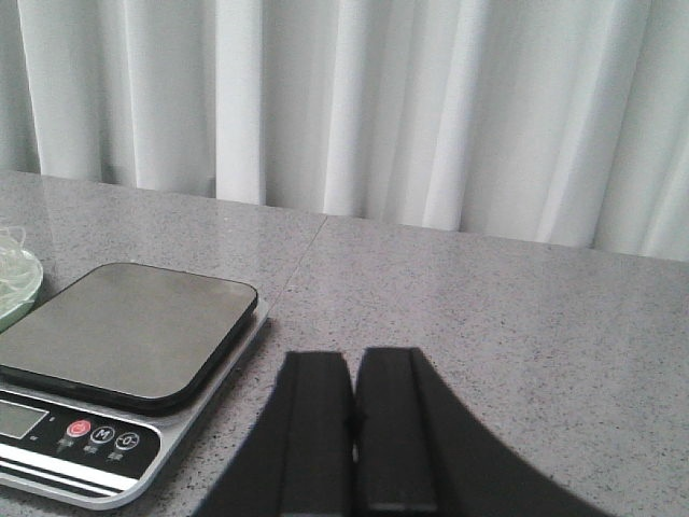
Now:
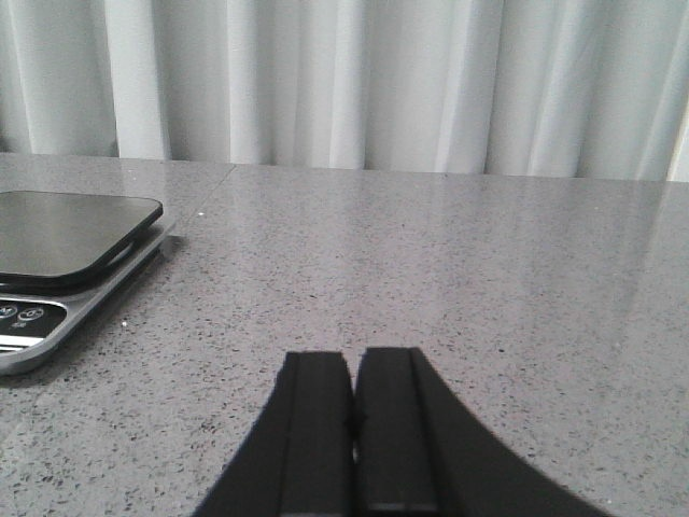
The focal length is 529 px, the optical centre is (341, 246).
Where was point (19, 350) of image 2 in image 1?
[114, 496]
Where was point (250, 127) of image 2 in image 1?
[345, 179]
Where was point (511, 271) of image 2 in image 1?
[627, 411]
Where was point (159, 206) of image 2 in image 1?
[255, 296]
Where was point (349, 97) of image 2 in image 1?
[451, 157]
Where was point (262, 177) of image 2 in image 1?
[353, 235]
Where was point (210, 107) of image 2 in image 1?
[308, 155]
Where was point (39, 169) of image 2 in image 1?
[142, 210]
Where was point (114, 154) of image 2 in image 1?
[212, 193]
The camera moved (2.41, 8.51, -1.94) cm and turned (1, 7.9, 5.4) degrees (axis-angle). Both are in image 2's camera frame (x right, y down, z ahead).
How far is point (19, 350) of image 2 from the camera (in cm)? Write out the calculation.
Same point in image 1: (114, 496)
Lens distortion: small
Corrected for the turn = (114, 496) rotated by (-1, -7.9, -5.4) degrees = (47, 551)
Disparity in y = 551 - 350 = 201 px
Pixels from centre = 551 - 246 = 305 px
Depth = (focal length * move down - pixels from centre * move ahead) / disparity = (529 * 8.51 - 305 * (-1.94)) / 201 = (4501.79 - (-591.7)) / 201 = 5093.49 / 201 = 25.3 cm
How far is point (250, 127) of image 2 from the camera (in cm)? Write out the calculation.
Same point in image 1: (345, 179)
Lens distortion: small
Corrected for the turn = (345, 179) rotated by (-1, -7.9, -5.4) degrees = (266, 191)
Disparity in y = 191 - 127 = 64 px
Pixels from centre = 191 - 246 = -55 px
Depth = (focal length * move down - pixels from centre * move ahead) / disparity = (529 * 8.51 - (-55) * (-1.94)) / 64 = (4501.79 - 106.7) / 64 = 4395.09 / 64 = 68.7 cm
